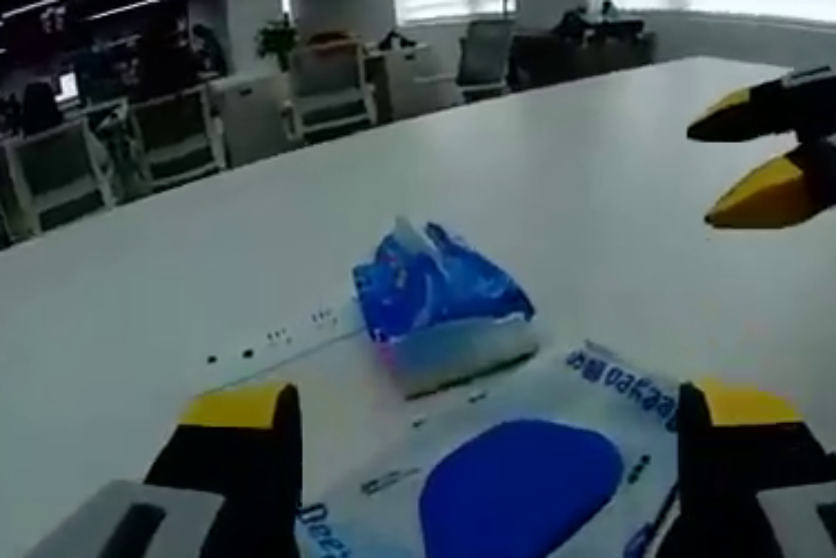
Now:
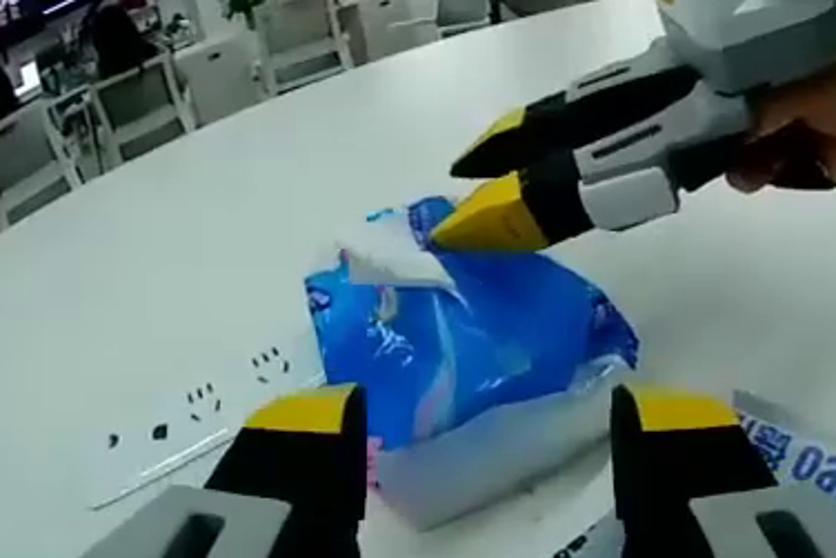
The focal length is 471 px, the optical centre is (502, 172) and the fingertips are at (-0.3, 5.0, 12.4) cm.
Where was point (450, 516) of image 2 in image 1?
[423, 392]
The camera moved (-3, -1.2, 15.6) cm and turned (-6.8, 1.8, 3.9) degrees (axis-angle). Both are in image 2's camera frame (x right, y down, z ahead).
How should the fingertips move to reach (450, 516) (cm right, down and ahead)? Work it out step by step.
Same point in image 1: (423, 392)
Lens distortion: too large to triangulate
Estimated depth ≈ 13.4 cm
Right of the camera ≈ -1.8 cm
Down from the camera ≈ 12.2 cm
Offset = (right, down, depth) - fingertips = (-1.8, 12.2, 13.4) - (-0.3, 5.0, 12.4) = (-1.5, 7.2, 1.0) cm
Is that point where the fingertips would close? no
